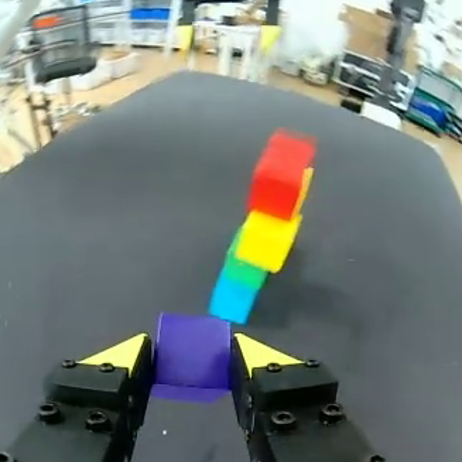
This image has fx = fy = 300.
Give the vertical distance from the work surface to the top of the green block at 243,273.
53mm
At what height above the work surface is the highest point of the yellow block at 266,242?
89mm
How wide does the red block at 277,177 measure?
28mm
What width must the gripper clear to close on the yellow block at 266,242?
32mm
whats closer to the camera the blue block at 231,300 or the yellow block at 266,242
the yellow block
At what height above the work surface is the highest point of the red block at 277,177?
118mm
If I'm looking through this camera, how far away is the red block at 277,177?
171mm
